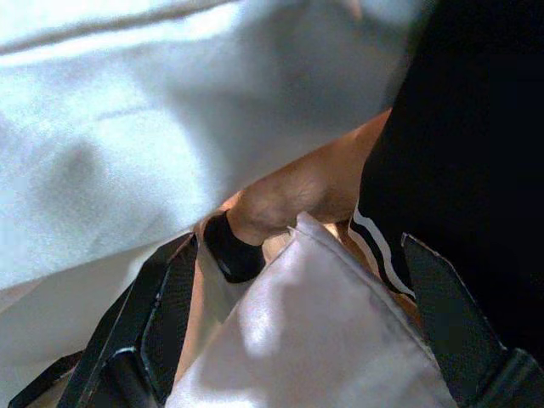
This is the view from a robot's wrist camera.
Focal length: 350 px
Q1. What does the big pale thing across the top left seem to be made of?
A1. Smooth, slightly shiny fabric

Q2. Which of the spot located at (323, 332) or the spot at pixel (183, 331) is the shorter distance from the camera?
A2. the spot at pixel (183, 331)

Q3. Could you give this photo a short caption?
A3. An arm with a black wristband reaches in among folds of pale cloth.

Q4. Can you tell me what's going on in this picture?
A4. A close-up from between two dark gripper fingers shows pale cloth in front of and above a person's arm, which has a black band at the wrist and a black sleeve edged with white stripes.

